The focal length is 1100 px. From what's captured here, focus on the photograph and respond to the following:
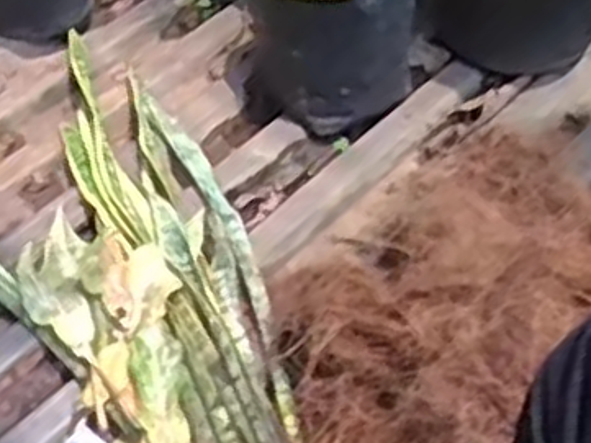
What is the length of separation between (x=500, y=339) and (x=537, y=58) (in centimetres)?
51.7

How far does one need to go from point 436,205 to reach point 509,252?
0.467 ft

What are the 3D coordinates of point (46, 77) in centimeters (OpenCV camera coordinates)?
(-25.9, -15.0, 112.5)

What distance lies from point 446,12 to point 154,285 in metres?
0.432

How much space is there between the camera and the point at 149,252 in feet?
3.101

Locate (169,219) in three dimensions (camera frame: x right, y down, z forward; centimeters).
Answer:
(-11.4, -0.1, 97.6)

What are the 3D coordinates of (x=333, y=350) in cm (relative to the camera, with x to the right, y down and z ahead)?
(2.6, 9.4, 80.5)

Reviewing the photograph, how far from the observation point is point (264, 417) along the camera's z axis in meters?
0.843

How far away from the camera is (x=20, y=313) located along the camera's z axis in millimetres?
918

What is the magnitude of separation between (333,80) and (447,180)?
218mm

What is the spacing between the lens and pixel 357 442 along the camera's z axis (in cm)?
79.6

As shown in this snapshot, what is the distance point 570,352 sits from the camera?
508 millimetres

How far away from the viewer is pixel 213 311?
2.965ft

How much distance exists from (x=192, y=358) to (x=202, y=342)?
15 mm

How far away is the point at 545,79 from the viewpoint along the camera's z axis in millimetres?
1165

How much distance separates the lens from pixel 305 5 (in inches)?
40.01

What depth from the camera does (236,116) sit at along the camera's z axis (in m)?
1.120

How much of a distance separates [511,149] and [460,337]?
0.919 ft
